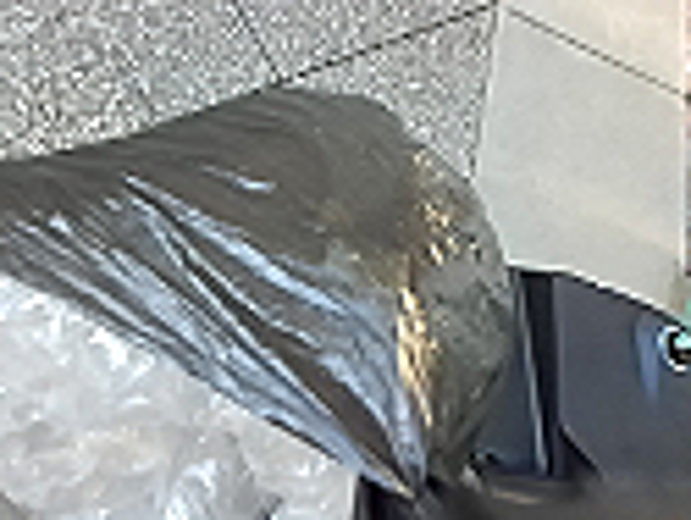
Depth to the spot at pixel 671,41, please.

Roughly 55.0 in

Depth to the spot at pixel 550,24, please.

Roughly 48.2 in

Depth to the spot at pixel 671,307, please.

Roughly 45.2 in

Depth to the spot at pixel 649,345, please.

Roughly 26.2 in

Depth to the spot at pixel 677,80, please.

Roughly 53.7 in

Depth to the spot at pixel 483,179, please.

Roughly 40.8 in

